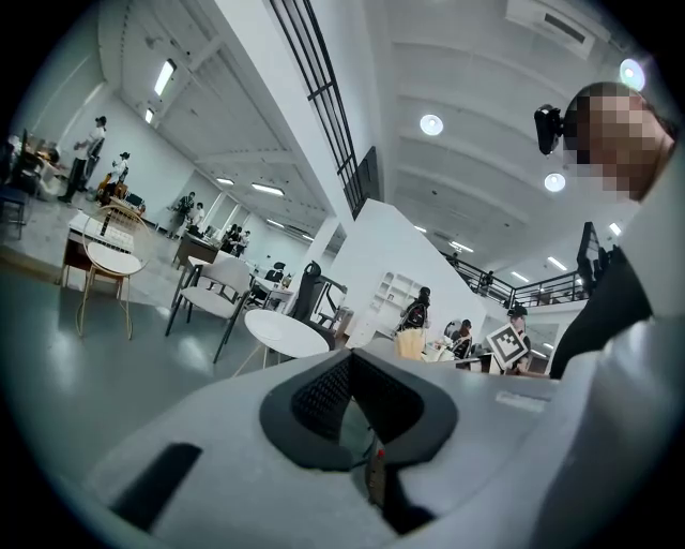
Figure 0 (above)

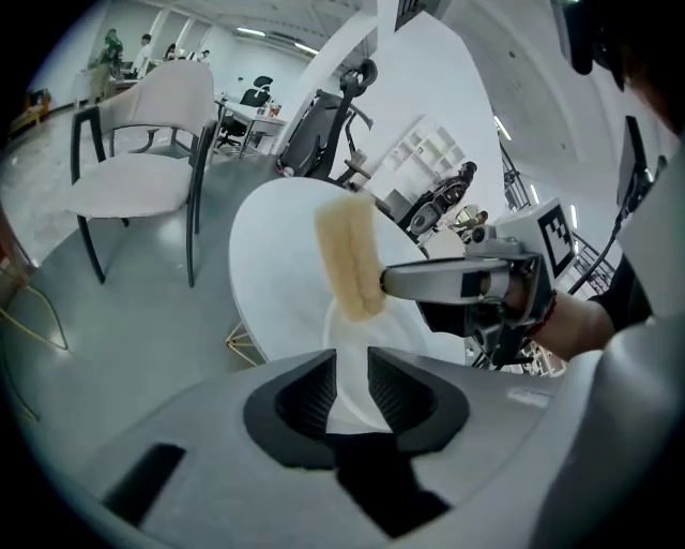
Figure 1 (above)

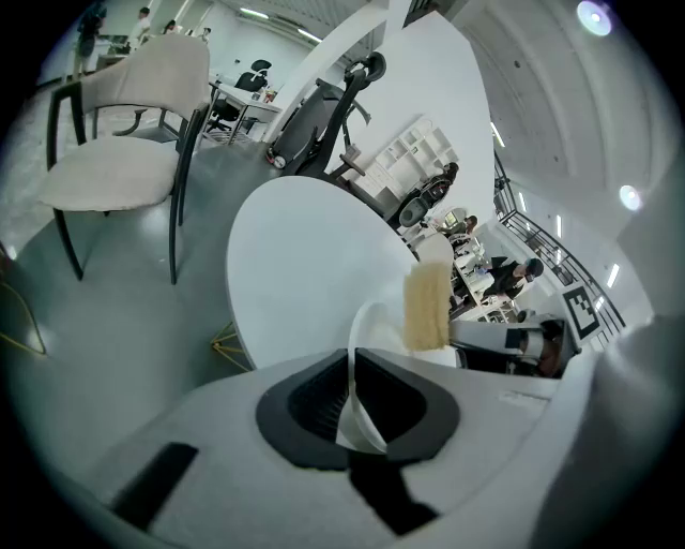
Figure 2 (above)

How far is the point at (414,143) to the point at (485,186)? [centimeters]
186 centimetres
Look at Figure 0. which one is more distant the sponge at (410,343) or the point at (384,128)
The point at (384,128)
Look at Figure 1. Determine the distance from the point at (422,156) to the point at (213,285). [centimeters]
324 centimetres
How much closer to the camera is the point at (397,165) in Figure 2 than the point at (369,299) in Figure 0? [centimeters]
128 centimetres
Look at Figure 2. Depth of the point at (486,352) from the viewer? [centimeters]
12 centimetres
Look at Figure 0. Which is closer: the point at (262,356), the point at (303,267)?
The point at (262,356)
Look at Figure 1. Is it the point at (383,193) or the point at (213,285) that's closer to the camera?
The point at (213,285)
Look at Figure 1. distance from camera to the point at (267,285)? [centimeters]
13 centimetres
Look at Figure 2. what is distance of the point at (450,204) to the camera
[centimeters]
291 centimetres
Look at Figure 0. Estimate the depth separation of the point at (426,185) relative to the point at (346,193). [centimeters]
166 centimetres
